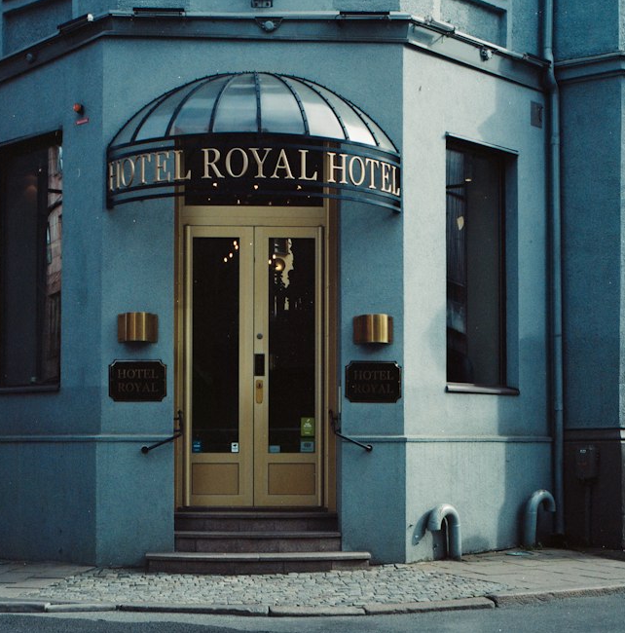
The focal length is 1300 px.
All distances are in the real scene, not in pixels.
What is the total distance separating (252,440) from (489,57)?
15.6 feet

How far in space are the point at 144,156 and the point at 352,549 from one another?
13.7 ft

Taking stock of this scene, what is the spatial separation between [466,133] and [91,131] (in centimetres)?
389

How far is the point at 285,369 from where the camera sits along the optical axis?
42.4 ft

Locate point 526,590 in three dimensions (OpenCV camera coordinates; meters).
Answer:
(1.74, 2.24, 10.57)

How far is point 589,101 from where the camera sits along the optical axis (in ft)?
47.6

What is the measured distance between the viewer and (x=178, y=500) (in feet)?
41.2

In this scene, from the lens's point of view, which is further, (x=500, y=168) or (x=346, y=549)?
(x=500, y=168)

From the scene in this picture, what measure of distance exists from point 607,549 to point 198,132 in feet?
20.2

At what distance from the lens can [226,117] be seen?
11.9 metres

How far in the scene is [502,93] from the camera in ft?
46.6

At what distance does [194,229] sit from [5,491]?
3.30 metres

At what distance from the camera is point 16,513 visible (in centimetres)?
1293

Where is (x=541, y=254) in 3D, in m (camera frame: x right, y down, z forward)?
(2.53, -0.68, 14.49)

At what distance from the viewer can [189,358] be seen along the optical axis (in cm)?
1280

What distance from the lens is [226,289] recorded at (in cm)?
1295

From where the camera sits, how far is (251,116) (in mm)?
11846

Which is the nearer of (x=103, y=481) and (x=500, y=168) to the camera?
(x=103, y=481)

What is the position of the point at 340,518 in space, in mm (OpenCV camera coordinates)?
(265, 1928, 12321)

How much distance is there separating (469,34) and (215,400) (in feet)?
15.4
